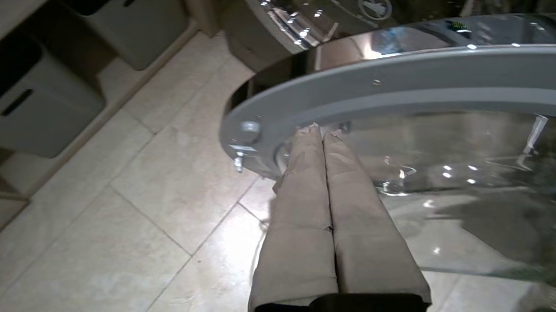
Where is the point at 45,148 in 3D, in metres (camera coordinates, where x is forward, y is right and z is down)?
(0.955, -0.675, -0.023)

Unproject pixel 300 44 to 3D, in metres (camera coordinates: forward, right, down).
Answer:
(0.701, 0.047, -0.244)

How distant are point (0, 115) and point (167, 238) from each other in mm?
519

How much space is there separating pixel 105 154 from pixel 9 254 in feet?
1.291

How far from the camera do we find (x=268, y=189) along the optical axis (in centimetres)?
101.8

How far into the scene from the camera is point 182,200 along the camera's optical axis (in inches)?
40.30

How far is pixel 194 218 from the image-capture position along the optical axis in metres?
1.009

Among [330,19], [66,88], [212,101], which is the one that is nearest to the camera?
[330,19]

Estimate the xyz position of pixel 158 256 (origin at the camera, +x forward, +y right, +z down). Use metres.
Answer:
(0.984, -0.363, 0.305)

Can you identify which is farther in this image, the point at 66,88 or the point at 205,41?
the point at 205,41

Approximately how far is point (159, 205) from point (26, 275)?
0.420 metres

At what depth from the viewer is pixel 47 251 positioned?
0.989 m

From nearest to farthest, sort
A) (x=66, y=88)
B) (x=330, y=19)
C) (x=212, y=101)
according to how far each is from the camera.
(x=330, y=19) → (x=66, y=88) → (x=212, y=101)

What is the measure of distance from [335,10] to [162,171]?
0.741 m

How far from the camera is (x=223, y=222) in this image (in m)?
1.004

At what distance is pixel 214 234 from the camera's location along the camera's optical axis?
995mm

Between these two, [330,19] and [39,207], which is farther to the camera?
[39,207]

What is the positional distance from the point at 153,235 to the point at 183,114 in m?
0.399

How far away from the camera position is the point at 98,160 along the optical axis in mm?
1062

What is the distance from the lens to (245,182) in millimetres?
1032

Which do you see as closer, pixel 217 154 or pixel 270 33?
pixel 270 33

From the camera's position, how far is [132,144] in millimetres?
1074

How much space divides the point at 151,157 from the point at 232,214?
32.6cm
